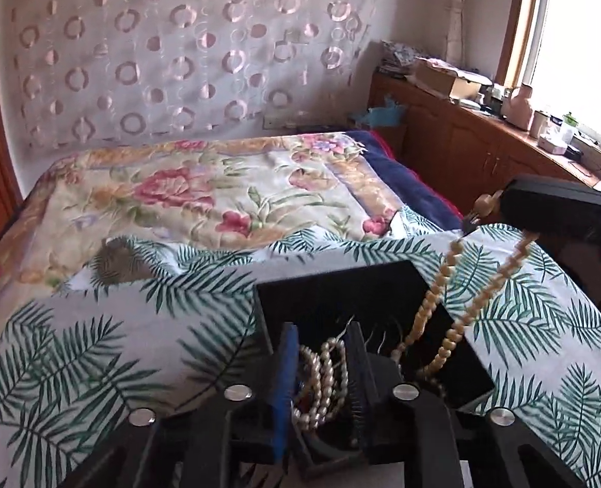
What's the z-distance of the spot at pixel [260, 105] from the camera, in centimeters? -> 191.6cm
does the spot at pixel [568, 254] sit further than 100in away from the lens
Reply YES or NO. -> NO
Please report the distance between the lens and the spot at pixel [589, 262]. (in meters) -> 0.955m
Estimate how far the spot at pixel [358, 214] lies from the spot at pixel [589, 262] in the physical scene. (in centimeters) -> 109.5cm
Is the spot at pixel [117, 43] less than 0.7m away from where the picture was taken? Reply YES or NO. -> NO
